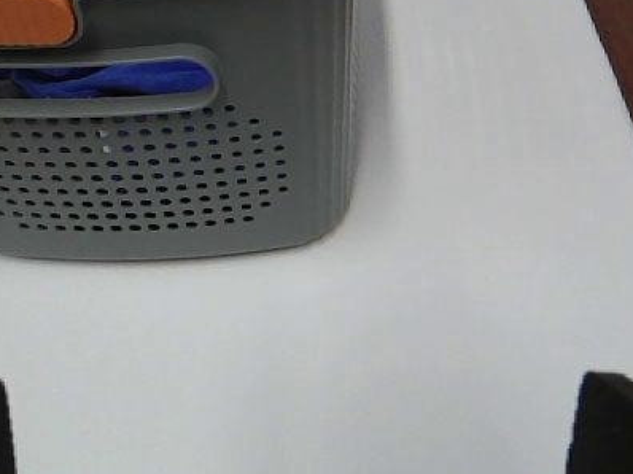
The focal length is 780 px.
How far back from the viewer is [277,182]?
401 mm

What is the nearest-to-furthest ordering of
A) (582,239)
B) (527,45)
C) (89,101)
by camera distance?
(89,101), (582,239), (527,45)

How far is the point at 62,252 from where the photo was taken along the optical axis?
0.442 meters

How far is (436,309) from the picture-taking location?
42.4 centimetres

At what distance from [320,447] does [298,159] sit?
14.0 cm

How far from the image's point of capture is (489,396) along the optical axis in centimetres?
38.9

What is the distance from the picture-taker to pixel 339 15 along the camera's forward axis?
336mm

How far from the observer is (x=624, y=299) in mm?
421

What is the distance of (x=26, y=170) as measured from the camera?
15.18 inches

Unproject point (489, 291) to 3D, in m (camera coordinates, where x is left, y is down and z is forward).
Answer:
(-0.093, 0.030, 0.429)

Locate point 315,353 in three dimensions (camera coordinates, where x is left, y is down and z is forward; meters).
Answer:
(0.000, 0.061, 0.410)

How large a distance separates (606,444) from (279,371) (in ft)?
0.990

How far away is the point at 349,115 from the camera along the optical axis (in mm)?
409

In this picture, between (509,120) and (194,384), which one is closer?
(194,384)

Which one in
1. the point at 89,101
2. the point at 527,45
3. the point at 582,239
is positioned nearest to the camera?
the point at 89,101

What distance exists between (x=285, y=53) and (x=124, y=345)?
0.183 meters

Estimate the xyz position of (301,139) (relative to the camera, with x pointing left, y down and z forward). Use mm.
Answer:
(7, -48, 380)

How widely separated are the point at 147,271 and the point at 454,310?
0.174 meters

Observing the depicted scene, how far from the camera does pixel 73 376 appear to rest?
16.09 inches

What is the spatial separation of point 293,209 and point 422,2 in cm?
25.7

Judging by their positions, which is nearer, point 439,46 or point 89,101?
point 89,101

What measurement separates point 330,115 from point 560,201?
0.166 metres

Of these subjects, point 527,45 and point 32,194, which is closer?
point 32,194
